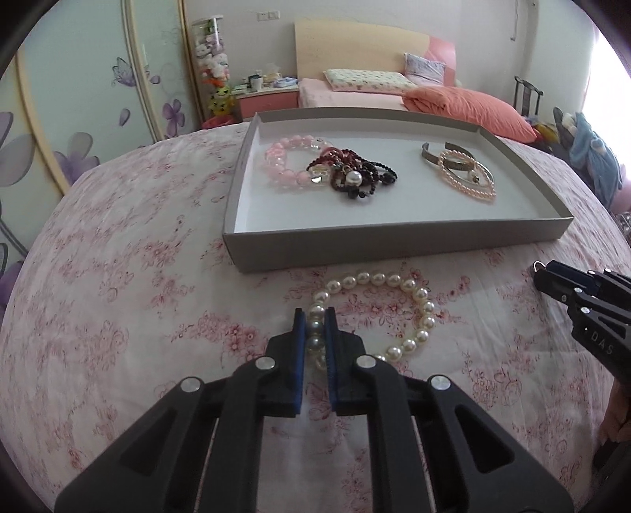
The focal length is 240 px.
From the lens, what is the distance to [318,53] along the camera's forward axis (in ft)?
4.69

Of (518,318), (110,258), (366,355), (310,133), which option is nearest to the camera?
(366,355)

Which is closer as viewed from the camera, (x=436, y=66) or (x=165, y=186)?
(x=165, y=186)

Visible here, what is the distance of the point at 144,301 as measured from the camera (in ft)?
0.44

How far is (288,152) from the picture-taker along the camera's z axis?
0.24m

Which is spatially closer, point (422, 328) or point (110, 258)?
point (422, 328)

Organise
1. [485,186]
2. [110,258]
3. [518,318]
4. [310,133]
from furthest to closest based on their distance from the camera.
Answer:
[310,133], [485,186], [110,258], [518,318]

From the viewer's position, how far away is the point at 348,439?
0.294ft

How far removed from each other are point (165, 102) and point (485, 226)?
69.26 inches

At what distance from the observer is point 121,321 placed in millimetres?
124

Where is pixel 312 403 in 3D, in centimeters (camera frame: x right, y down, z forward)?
(-0.1, 7.0, 10.2)

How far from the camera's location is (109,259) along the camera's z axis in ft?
0.52

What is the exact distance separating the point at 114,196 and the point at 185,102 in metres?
1.81

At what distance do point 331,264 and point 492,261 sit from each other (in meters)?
0.13

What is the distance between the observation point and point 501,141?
23.2 centimetres

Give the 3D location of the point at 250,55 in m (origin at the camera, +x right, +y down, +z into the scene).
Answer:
(-0.527, -1.655, 1.422)

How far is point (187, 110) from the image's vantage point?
1.45 meters

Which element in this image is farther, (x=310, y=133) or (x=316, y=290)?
(x=310, y=133)

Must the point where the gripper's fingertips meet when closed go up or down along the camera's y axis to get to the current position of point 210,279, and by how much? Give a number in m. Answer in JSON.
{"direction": "up", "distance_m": 0.020}

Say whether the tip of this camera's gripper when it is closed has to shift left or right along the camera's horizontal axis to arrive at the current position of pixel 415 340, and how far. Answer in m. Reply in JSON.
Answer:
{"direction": "right", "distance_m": 0.055}

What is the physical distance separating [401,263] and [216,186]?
17.5 centimetres

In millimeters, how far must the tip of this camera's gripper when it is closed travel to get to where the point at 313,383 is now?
35

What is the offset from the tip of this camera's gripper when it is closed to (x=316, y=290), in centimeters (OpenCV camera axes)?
(0.1, -1.6, 1.1)

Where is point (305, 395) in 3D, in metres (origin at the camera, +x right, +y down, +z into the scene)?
(-0.005, 0.067, 0.104)

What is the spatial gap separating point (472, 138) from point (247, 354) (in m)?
0.39

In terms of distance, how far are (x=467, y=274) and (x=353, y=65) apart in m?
2.13

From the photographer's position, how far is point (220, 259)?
0.16 metres
